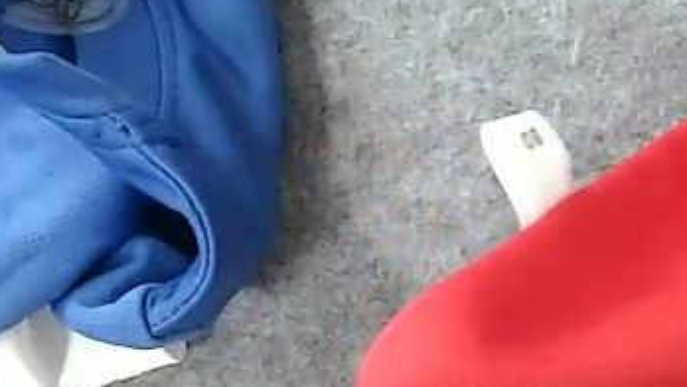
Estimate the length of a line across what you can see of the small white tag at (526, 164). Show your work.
Actual size ≈ 1.7 cm
Edges: (498, 178), (565, 145)
Apparent size = √((565 − 498)² + (178 − 145)²) = 75 px
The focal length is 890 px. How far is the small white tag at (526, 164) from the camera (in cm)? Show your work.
Distance from the camera = focal length × actual size ÷ apparent size = 890 × 1.7 ÷ 75 = 20.2 cm
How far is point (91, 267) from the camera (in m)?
0.195
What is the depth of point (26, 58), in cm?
16.1
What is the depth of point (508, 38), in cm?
21.4
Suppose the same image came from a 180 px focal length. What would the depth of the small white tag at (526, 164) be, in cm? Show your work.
Distance from the camera = focal length × actual size ÷ apparent size = 180 × 1.7 ÷ 75 = 4.1 cm
